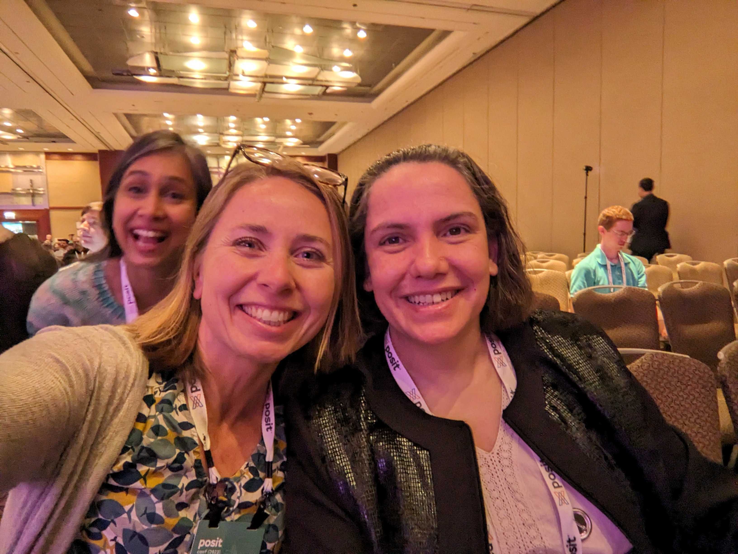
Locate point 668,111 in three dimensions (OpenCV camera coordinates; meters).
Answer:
(3.91, -2.16, 6.13)

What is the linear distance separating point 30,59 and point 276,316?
34.0 ft

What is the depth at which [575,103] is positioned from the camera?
755cm

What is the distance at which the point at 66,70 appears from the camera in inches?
366

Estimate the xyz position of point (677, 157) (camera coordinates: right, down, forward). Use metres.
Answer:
(4.01, -1.56, 6.10)

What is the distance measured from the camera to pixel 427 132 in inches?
468

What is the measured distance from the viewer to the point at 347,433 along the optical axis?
1175 millimetres

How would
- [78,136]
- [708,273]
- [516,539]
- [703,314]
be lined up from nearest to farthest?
[516,539] → [703,314] → [708,273] → [78,136]

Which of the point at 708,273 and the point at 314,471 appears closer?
the point at 314,471

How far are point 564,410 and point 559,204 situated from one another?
7575 mm

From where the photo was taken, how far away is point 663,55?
612cm

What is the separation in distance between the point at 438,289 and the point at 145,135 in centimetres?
119

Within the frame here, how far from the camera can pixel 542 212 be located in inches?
336

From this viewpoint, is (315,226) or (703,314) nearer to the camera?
(315,226)

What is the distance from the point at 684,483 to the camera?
1.27 m

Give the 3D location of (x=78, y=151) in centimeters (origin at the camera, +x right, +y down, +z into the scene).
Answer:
(-1178, -510, 1903)

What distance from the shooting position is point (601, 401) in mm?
1260

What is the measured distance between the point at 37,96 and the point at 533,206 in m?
11.3

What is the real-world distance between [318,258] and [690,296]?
3.02m

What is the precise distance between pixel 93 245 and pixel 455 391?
5.54 ft

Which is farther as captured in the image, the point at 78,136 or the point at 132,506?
the point at 78,136

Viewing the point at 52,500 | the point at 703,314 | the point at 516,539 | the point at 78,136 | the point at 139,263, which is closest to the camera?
the point at 52,500

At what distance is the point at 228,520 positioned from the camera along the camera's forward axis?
1.06 meters
